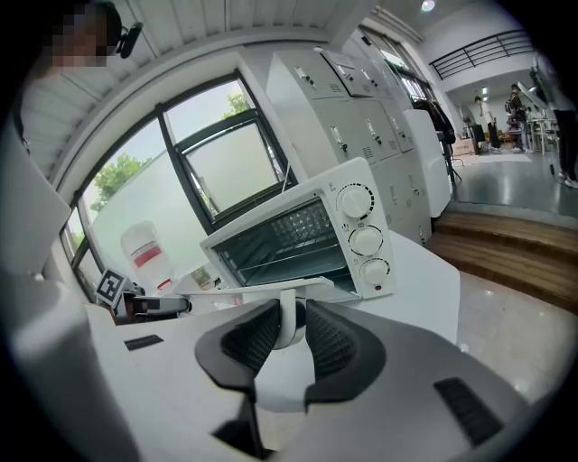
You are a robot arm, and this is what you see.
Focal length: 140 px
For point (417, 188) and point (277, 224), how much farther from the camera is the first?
13.5 in
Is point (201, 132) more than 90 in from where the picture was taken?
No
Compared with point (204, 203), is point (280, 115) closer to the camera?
Yes
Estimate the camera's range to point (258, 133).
50.4 in
